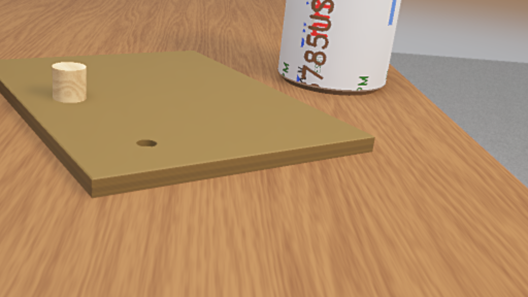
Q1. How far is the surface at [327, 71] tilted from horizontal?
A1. 90 deg

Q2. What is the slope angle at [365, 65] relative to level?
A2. 90 deg

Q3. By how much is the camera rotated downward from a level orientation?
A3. 21 deg

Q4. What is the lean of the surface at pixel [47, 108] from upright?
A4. 90 deg

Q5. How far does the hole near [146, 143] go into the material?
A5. 0.3cm

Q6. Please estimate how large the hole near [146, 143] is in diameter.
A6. 0.9cm

